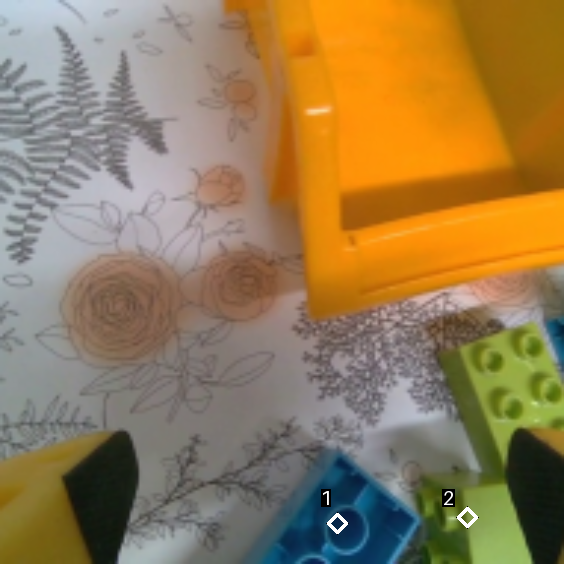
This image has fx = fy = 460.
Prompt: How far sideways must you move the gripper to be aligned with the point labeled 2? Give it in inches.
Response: 1.7 to the right

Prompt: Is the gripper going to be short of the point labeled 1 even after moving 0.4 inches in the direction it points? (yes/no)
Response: yes

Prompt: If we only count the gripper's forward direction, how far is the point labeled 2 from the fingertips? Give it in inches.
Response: 0.7

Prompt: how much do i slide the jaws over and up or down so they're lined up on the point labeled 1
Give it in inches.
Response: 0.2 to the right and 2.0 down

